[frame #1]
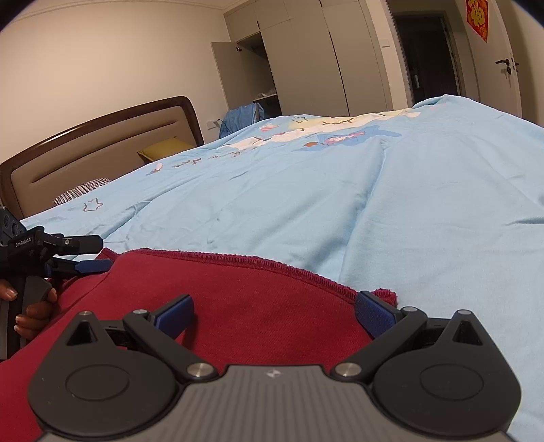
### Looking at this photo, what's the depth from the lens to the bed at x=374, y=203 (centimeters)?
23.5

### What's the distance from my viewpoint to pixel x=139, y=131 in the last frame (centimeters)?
167.0

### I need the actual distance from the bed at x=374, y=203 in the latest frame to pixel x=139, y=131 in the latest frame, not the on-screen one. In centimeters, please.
200.7

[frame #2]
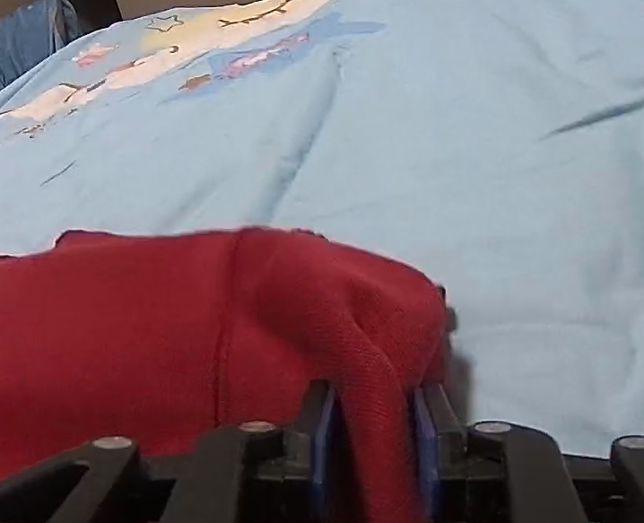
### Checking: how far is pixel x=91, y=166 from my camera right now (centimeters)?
59.4

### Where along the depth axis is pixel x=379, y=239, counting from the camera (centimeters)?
29.2

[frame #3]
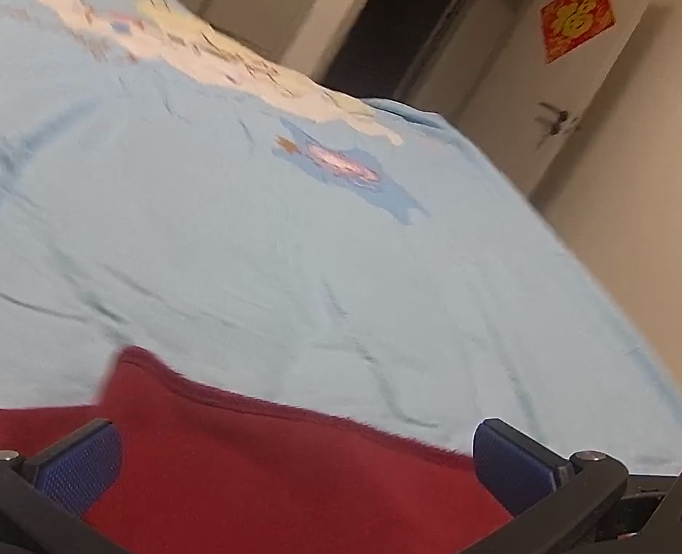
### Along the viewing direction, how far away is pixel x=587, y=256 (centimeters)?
222.5

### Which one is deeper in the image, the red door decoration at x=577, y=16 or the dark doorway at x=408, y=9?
dark doorway

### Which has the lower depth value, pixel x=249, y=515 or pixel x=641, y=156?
pixel x=249, y=515

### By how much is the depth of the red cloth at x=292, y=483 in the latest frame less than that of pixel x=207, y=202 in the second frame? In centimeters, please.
17.5

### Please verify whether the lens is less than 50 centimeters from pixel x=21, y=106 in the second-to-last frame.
No

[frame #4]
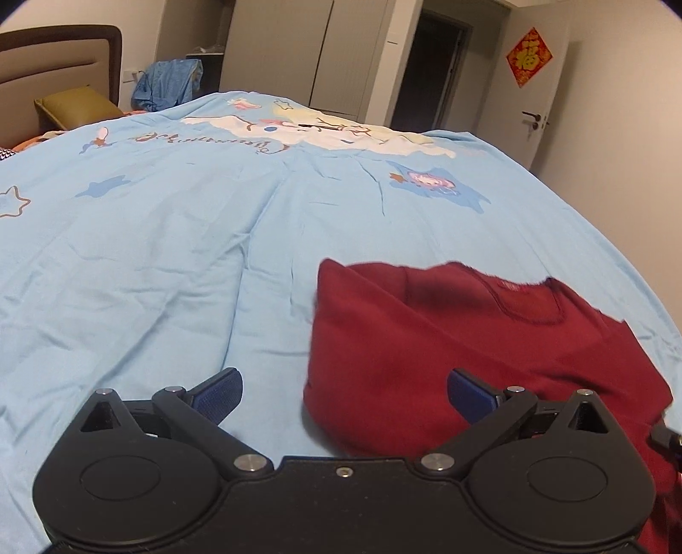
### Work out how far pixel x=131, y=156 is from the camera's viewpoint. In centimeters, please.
50.5

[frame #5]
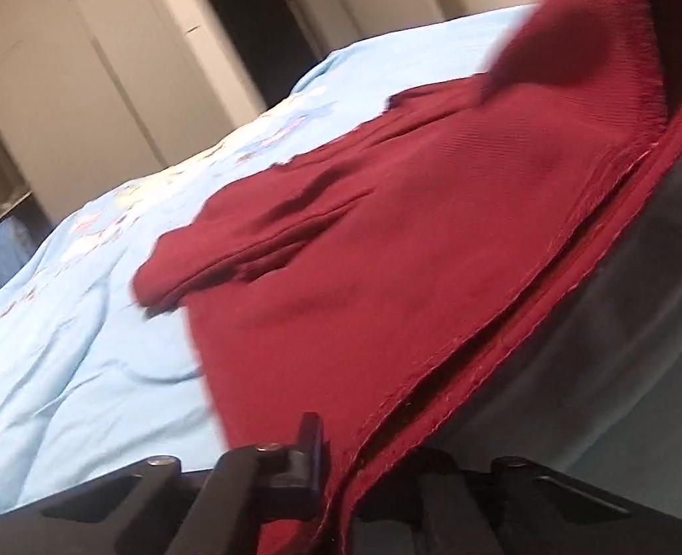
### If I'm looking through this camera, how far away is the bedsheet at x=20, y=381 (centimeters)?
36.4

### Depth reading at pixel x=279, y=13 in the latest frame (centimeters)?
406.2

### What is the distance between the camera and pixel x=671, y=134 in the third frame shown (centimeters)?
197.5

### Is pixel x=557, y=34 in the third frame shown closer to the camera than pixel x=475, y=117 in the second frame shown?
No

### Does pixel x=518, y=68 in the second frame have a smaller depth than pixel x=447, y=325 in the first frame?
No

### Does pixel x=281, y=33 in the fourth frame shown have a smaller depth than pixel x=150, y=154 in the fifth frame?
Yes

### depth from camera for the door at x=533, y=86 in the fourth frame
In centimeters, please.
163.0

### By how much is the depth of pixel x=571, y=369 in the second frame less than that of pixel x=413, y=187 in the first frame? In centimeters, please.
4.9

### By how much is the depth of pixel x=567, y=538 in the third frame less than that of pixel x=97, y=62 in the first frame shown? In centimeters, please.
131.9

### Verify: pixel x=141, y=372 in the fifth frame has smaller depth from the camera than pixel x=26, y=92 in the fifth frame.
Yes

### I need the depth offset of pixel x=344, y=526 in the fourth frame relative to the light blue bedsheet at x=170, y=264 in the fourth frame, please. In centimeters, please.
-21.9

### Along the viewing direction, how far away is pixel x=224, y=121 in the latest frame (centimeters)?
285.8

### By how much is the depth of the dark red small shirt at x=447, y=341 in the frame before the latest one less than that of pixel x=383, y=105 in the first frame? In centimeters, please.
192.7

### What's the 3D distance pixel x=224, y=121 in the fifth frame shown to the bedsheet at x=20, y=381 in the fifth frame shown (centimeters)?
273.8

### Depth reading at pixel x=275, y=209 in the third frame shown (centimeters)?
50.4

